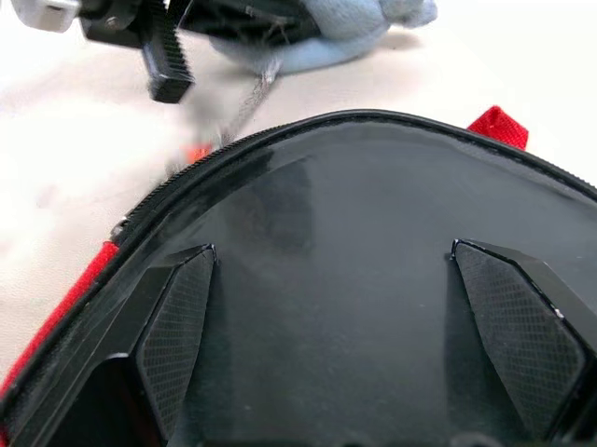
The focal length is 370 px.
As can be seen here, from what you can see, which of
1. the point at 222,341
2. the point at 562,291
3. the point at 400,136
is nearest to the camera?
the point at 562,291

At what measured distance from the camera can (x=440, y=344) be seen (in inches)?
3.59

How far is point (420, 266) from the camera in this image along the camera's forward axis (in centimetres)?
10.2

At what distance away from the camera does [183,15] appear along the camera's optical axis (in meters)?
0.15

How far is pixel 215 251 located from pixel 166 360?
40mm

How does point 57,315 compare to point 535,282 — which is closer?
point 535,282

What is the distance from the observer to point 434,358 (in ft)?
0.29

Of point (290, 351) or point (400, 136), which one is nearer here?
point (290, 351)

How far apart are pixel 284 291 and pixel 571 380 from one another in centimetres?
6.3

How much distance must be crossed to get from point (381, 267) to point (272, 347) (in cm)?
3.7

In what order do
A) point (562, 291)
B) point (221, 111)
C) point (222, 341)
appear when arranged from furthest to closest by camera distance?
1. point (221, 111)
2. point (222, 341)
3. point (562, 291)

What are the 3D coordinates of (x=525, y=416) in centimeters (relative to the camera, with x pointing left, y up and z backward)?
(-4.5, -3.7, -7.0)

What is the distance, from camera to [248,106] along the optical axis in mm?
184

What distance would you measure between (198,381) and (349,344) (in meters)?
0.04

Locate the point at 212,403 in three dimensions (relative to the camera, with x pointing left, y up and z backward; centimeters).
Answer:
(1.9, -4.2, -8.4)

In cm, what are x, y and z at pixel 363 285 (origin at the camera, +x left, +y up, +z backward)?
(-1.9, -1.7, -10.0)

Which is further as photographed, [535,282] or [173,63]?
[173,63]

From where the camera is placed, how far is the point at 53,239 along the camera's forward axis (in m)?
0.15

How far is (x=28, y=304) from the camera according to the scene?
136 mm

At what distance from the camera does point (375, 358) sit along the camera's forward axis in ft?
0.30

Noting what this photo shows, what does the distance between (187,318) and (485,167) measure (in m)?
0.11

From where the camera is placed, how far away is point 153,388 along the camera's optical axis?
6.4 cm
